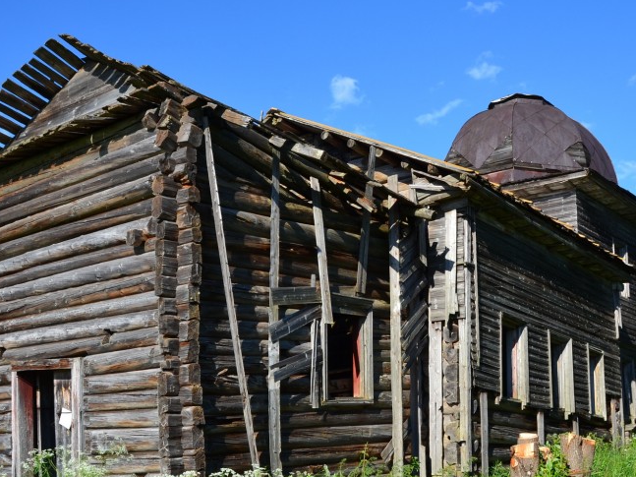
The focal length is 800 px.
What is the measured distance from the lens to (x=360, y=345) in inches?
459

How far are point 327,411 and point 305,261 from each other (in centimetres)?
209

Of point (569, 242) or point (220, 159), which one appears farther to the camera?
point (569, 242)

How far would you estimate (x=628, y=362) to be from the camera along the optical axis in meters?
21.0

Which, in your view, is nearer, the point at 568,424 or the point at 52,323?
the point at 52,323

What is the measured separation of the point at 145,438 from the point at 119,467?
562 mm

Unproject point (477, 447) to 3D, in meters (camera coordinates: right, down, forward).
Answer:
(2.61, 3.43, 12.75)

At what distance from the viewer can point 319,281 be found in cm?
1096

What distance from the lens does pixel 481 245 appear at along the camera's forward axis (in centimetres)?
1376

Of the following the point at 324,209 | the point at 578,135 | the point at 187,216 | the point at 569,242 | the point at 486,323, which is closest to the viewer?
the point at 187,216

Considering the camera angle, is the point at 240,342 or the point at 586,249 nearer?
the point at 240,342

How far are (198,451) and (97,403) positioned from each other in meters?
1.93

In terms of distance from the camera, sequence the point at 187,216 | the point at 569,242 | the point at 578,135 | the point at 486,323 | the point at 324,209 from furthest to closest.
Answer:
1. the point at 578,135
2. the point at 569,242
3. the point at 486,323
4. the point at 324,209
5. the point at 187,216

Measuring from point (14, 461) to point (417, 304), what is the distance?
645 centimetres

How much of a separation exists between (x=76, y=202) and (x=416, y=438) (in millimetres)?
6181

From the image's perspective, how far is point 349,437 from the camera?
11.0 meters

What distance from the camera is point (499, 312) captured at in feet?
46.3

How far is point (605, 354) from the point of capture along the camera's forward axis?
736 inches

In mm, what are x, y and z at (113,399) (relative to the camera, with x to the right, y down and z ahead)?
(-2551, 2022, 10062)

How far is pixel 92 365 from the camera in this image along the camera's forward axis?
34.5ft

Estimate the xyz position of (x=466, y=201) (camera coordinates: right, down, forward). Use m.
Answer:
(2.48, -0.62, 13.23)

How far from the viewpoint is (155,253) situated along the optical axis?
32.1ft

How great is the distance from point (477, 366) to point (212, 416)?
17.1ft
